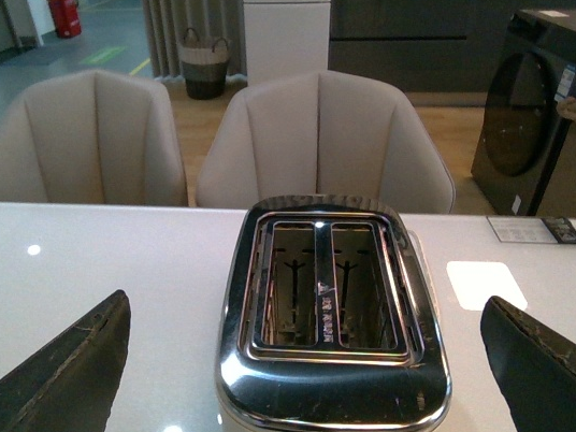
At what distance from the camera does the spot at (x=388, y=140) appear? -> about 87.6 centimeters
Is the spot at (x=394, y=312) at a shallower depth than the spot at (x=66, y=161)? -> yes
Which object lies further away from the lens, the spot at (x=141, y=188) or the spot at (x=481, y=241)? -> the spot at (x=141, y=188)
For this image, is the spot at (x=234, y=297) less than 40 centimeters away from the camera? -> yes
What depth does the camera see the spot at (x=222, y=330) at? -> about 29.5 centimeters
